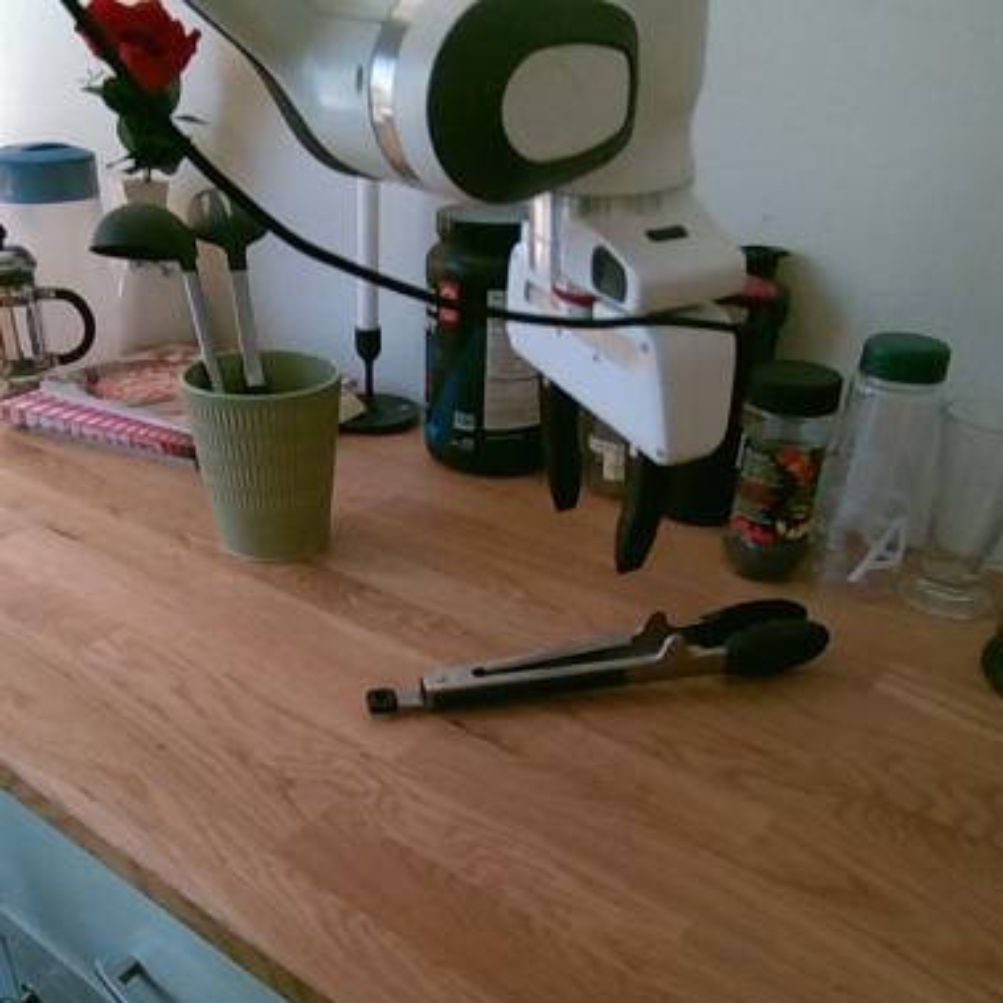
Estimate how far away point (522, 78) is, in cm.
43.3
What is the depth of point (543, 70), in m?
0.435
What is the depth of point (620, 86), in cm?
46.0
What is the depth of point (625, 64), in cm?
45.6
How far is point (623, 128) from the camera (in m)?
0.469
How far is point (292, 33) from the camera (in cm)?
49.5
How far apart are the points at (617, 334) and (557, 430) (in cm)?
12.2
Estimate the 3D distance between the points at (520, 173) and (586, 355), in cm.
14.5
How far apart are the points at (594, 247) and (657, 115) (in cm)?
6.6
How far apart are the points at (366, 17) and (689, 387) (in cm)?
22.7
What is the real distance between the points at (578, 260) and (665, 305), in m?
0.055
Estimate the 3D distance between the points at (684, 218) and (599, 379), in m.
0.094
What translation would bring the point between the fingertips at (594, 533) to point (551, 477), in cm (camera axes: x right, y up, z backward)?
-2.6, 3.8, -1.5
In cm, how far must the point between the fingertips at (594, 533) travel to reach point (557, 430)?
7.1
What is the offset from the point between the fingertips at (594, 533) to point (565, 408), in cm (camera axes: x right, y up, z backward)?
-2.0, 7.8, 1.1
